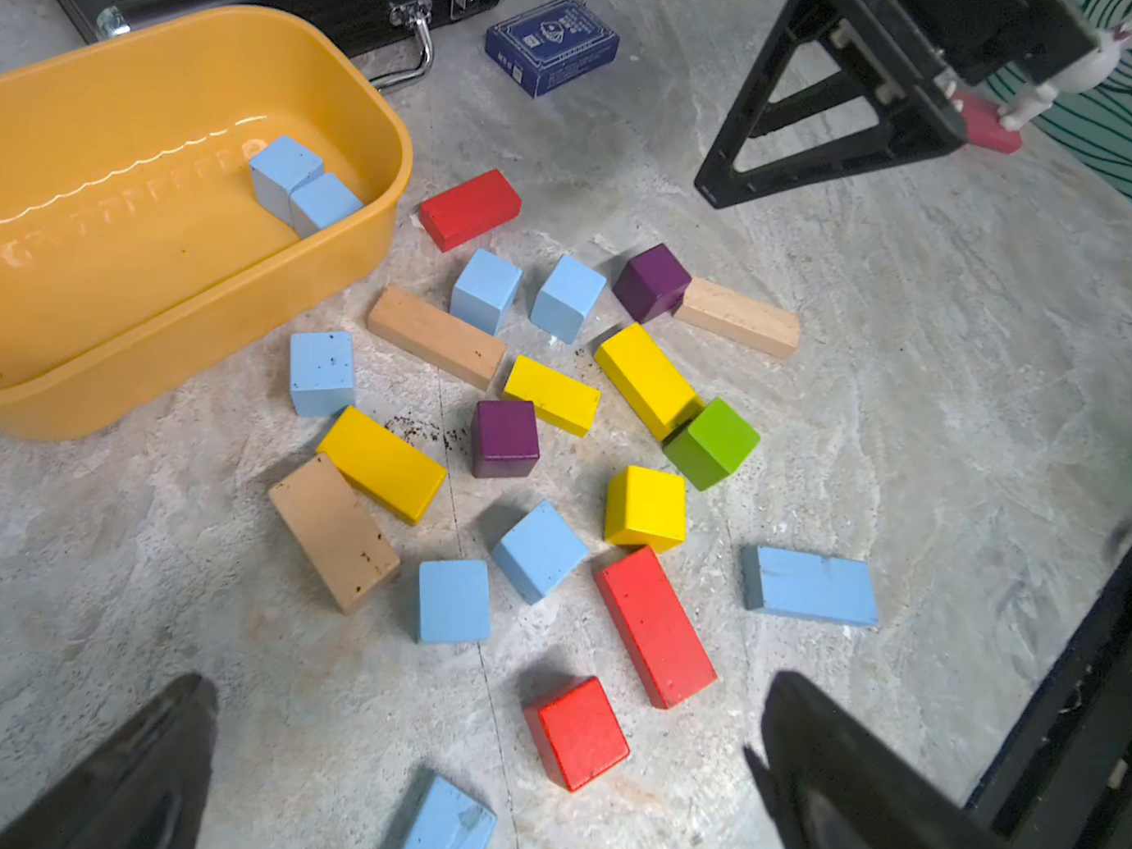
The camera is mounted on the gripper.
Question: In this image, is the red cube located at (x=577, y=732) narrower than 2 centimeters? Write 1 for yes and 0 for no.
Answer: 0

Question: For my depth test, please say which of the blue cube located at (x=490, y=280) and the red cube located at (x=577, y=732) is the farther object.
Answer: the blue cube

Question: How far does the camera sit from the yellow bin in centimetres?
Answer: approx. 30.2 centimeters

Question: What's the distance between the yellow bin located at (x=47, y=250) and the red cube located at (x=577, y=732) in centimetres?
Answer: approx. 34.9 centimeters

